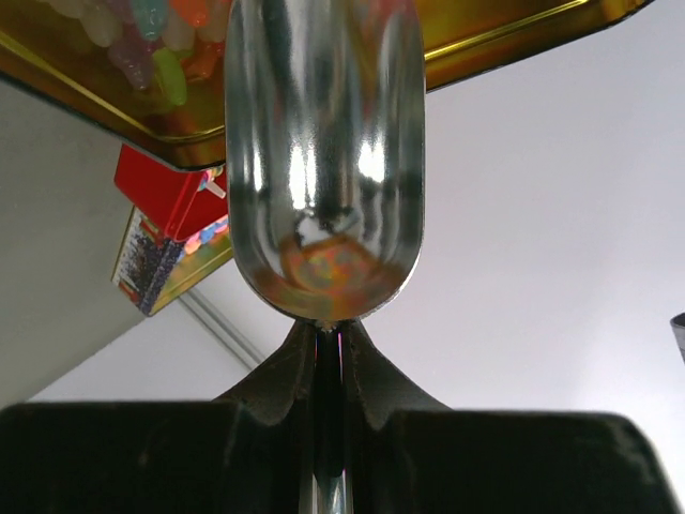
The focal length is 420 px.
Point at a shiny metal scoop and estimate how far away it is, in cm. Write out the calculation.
Pixel: (326, 82)
Endpoints: (227, 160), (423, 160)
Span in the image = 423 - 227 = 196 px
Real span ≈ 5.6 cm
Distance from the camera = focal length × real span / span in the image = 420 × 5.6 / 196 = 12.0 cm
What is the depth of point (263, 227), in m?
0.122
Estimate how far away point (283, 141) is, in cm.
11.6
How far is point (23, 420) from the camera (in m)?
0.033
